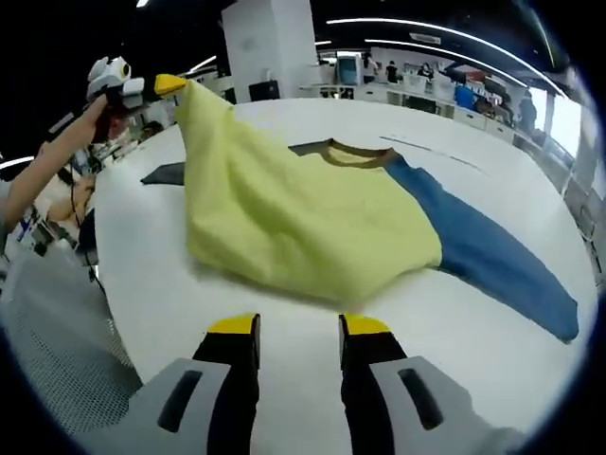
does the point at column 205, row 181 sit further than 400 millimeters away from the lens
nope
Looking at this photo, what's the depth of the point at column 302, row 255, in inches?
roughly 6.1 inches
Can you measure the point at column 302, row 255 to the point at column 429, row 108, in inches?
roughly 130.8 inches
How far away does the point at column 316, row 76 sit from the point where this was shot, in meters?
roughly 2.014 meters
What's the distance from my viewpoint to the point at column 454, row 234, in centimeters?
roughly 17.1 centimeters
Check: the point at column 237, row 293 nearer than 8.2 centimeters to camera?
nope
